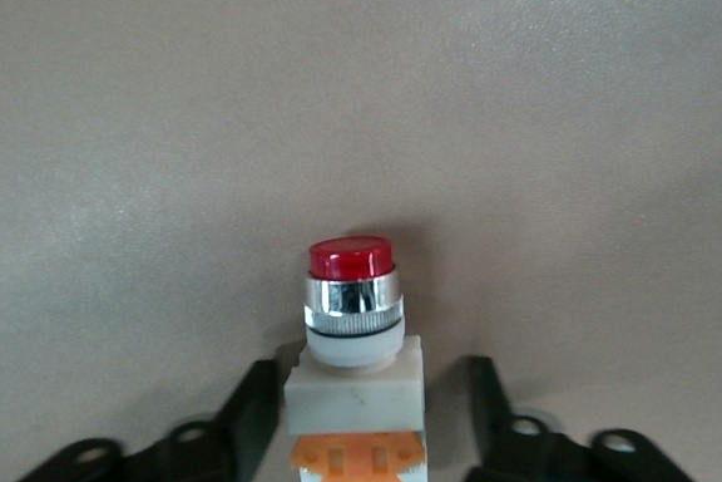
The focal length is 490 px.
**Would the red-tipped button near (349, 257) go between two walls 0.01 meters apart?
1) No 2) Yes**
1) No

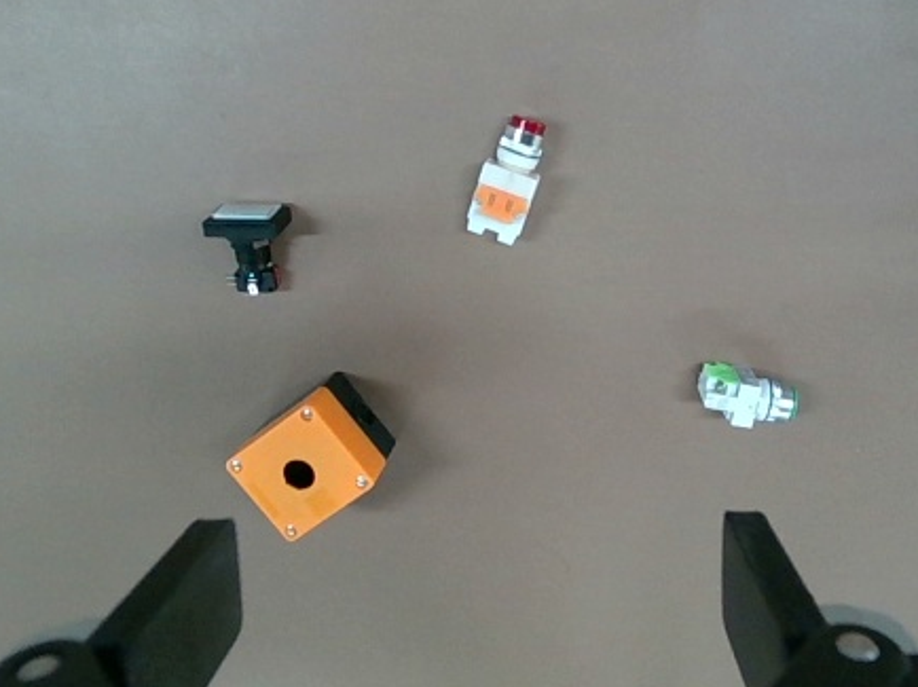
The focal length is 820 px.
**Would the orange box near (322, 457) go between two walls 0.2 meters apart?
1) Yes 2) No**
1) Yes

